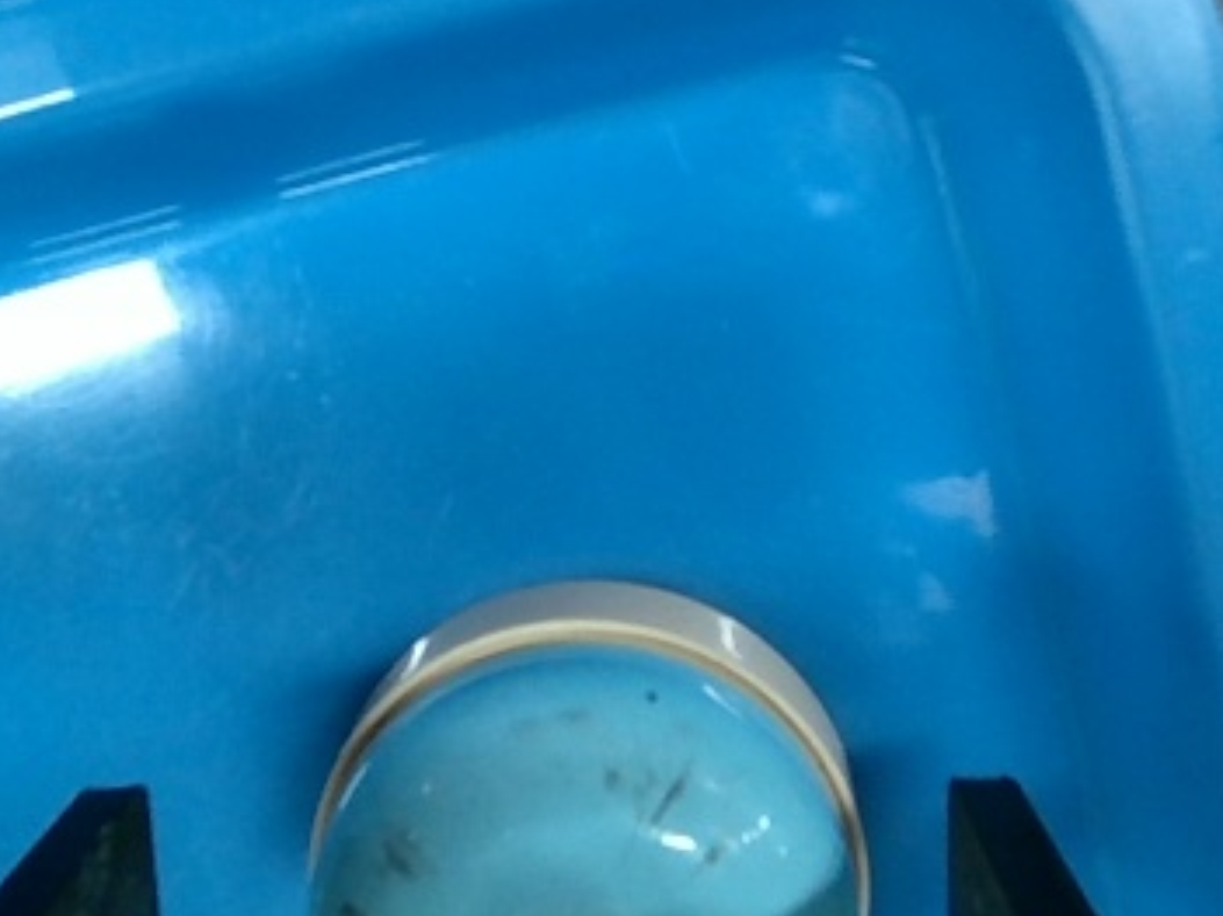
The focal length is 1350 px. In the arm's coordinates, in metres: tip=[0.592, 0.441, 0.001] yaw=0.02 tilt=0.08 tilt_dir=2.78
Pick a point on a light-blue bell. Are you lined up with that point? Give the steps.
Light-blue bell: pixel (587, 868)
Going straight down, the gripper lands at: (549, 806)
Offset right in the picture ≈ 0.008 m
Offset up in the picture ≈ 0.009 m (measured in the arm's xy plane; from this camera angle, the point appears below the landing spot)
Picture right, in the arm's axes = (cos(yaw), sin(yaw)) = (cos(0.02), sin(0.02)) = (1.000, 0.020)
Picture up, in the arm's axes = (-sin(yaw), cos(yaw)) = (-0.020, 1.000)
Move = offset right × picture right + offset up × picture up = 0.008 × (1.000, 0.020) + 0.009 × (-0.020, 1.000) = (0.008, 0.009) m
Goal = tip + move = (0.592, 0.441) + (0.008, 0.009) = (0.600, 0.450) m
Distance to move = √(0.008² + 0.009²) = 0.012 m
Lined up (within 0.02 m)? 0.012 < 0.02, so yes
